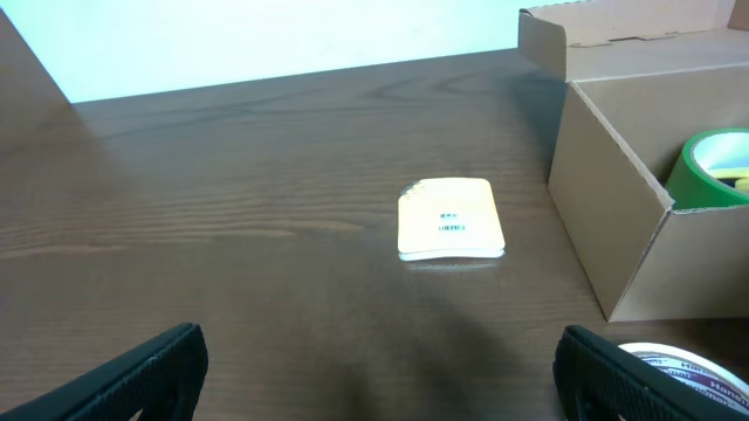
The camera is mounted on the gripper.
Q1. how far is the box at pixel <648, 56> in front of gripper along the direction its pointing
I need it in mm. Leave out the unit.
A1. 259

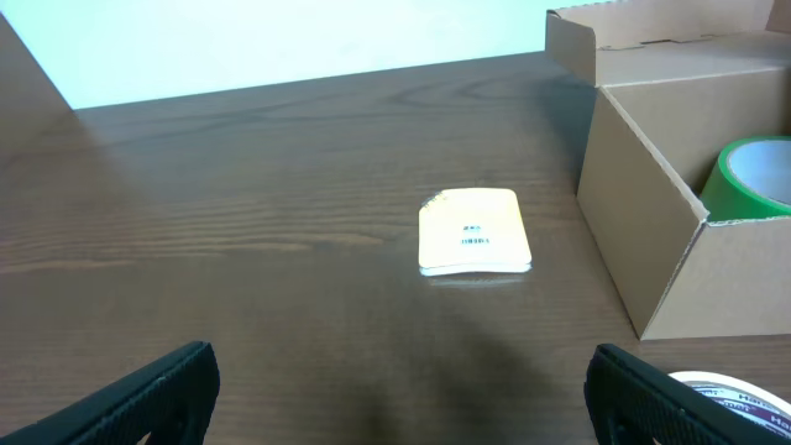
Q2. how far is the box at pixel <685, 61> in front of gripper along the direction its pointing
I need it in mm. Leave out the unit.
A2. 255

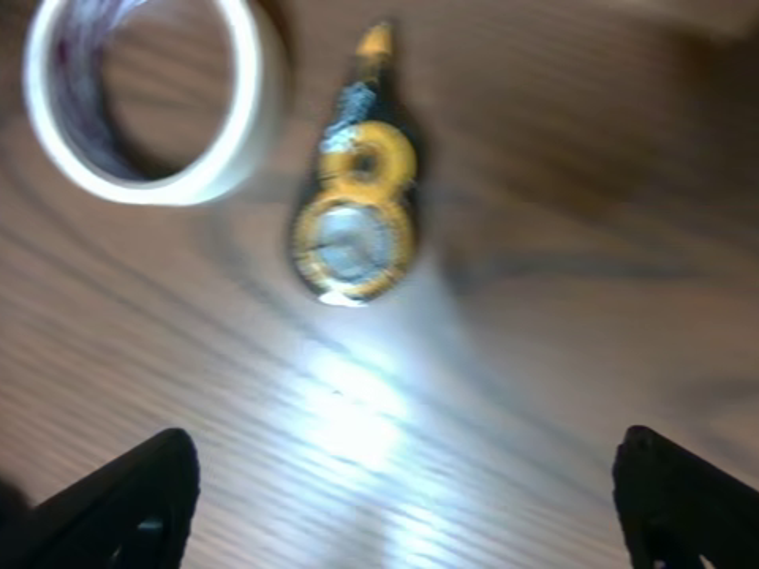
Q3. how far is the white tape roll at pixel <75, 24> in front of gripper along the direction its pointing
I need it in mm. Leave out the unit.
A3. 147

